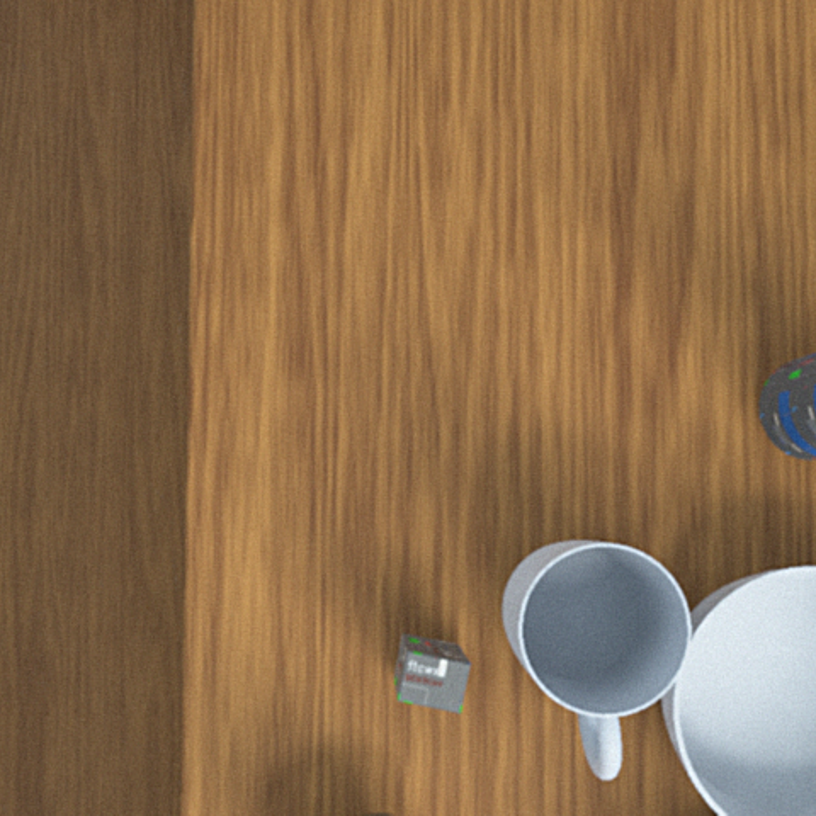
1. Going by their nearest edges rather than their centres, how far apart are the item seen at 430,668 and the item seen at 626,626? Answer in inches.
1 inch
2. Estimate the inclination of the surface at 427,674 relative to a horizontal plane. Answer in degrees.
0°
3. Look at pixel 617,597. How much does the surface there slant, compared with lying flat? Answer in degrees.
0°
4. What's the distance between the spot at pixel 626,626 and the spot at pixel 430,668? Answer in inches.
5 inches
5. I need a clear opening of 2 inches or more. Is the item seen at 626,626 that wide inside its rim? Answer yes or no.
Yes
